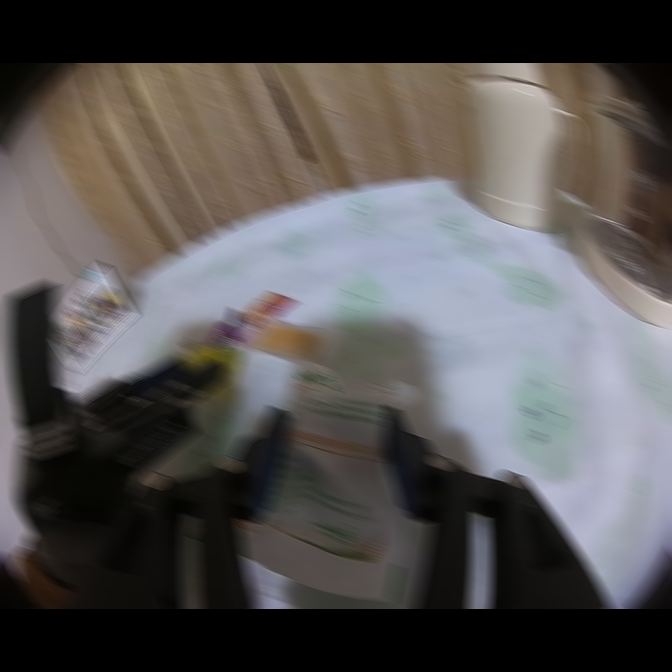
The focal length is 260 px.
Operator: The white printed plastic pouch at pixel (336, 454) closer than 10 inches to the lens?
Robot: yes
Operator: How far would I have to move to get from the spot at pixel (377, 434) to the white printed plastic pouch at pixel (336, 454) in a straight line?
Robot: 0.7 inches
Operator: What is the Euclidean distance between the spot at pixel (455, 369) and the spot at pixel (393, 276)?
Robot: 4.3 inches
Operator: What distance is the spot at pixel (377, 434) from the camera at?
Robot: 4.0 inches
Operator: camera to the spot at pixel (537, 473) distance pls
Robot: 3.6 inches
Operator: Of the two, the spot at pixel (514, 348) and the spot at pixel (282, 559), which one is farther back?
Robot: the spot at pixel (514, 348)
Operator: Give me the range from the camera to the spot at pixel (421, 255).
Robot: 9.1 inches
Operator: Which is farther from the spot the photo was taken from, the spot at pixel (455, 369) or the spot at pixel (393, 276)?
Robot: the spot at pixel (393, 276)
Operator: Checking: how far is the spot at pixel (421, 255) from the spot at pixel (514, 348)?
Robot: 5.2 inches
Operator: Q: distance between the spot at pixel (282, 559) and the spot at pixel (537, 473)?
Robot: 5.1 inches
